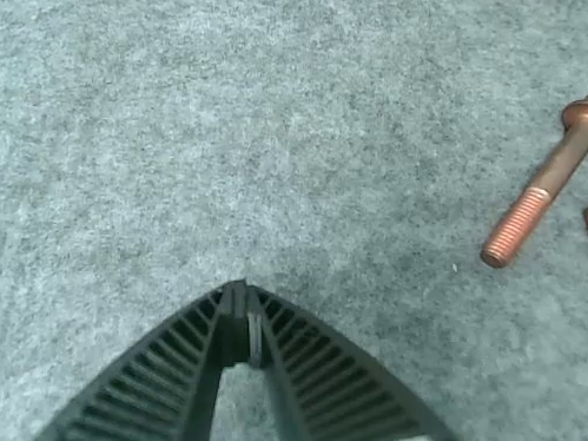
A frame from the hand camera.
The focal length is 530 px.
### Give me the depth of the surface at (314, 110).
20 cm.

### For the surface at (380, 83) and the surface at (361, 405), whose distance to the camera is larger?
The surface at (380, 83).

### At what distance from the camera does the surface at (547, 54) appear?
22 cm.

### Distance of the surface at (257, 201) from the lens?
19 cm.

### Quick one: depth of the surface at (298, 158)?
19 cm.

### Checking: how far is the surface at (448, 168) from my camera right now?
20 cm.

